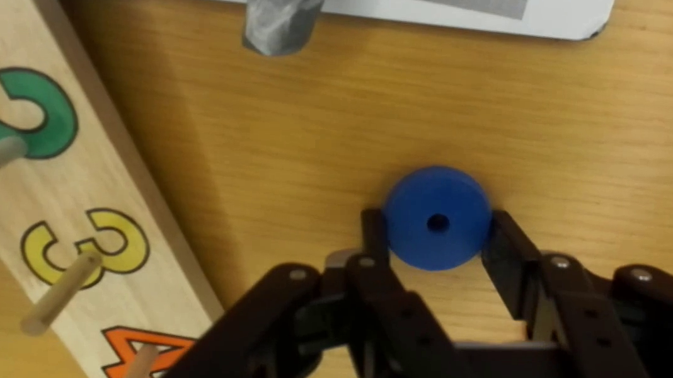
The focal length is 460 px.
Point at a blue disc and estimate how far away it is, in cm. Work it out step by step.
Location: (438, 213)
Edges: (388, 227), (490, 208)
Apparent size = sqrt((490 - 388)**2 + (227 - 208)**2) = 104 px
Actual size ~ 3.5 cm
Depth = focal length * actual size / apparent size = 460 * 3.5 / 104 = 15.5 cm
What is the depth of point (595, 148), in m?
0.156
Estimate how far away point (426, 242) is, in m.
0.156
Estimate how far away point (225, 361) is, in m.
0.088
